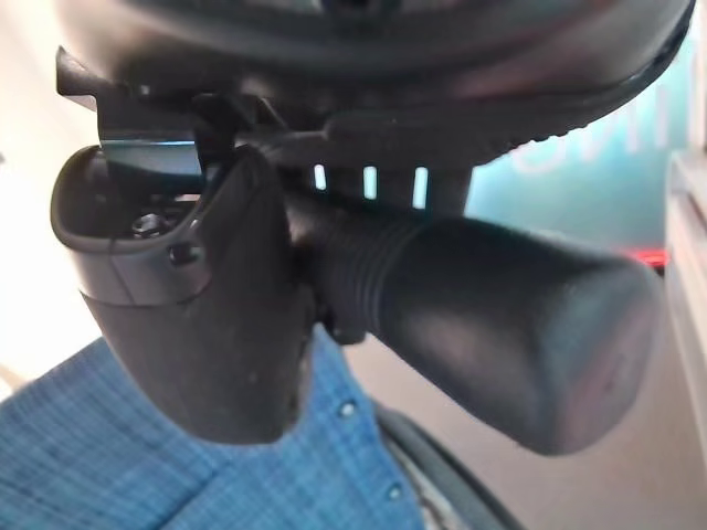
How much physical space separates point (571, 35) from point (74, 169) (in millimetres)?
82

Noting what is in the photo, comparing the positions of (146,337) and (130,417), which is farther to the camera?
(130,417)

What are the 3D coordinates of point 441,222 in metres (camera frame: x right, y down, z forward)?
(0.019, -0.012, 0.072)

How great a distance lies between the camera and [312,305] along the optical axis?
8.8 centimetres

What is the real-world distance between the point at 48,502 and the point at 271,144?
0.139 m

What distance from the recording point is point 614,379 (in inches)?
2.29

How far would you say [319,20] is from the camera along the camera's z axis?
4.2cm

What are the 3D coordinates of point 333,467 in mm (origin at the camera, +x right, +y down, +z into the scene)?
(-11, 108, 189)

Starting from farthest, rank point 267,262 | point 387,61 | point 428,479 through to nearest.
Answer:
point 428,479
point 267,262
point 387,61

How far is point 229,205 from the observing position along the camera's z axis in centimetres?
5.9

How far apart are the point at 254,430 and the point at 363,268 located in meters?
0.051

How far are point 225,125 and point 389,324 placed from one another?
4.8cm

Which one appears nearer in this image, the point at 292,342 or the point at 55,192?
the point at 55,192

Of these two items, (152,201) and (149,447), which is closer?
(152,201)

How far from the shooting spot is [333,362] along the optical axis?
0.190m

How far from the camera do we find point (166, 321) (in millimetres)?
61

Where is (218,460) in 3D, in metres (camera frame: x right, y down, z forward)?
(-0.059, 0.081, 0.146)

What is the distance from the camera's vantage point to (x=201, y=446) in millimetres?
138

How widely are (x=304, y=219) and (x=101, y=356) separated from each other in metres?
0.085

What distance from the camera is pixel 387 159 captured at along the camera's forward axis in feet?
0.225

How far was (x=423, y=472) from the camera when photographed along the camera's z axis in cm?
23.5

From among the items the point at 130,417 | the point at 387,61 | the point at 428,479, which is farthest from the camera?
the point at 428,479

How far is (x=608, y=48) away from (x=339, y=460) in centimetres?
20.5
